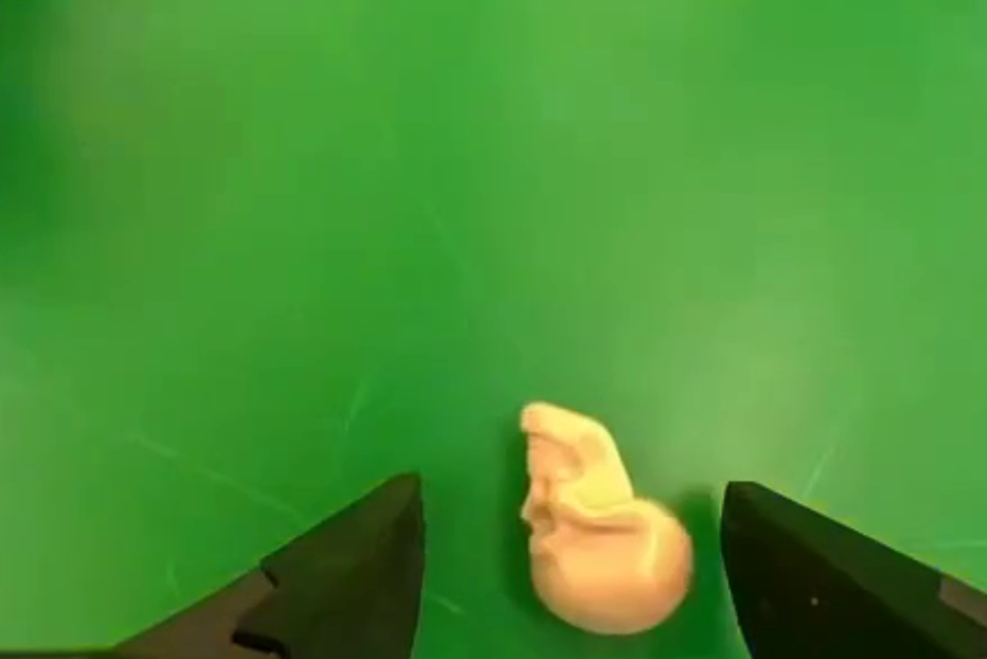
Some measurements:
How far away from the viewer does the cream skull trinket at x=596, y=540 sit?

Roughly 98 mm

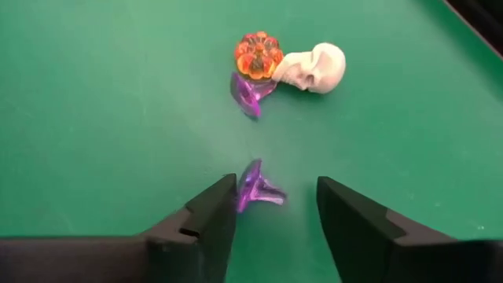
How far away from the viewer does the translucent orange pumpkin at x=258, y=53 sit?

Roughly 126 mm

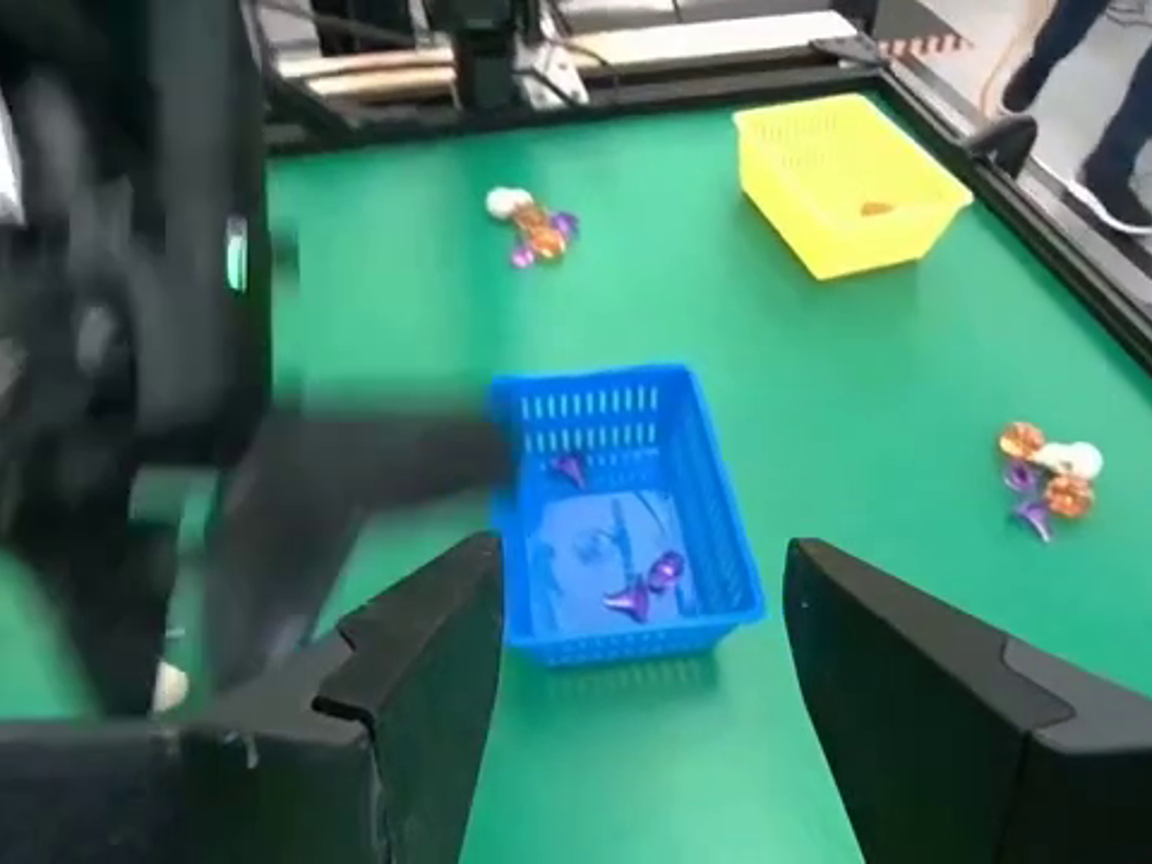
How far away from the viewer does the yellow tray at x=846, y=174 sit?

Roughly 633 mm

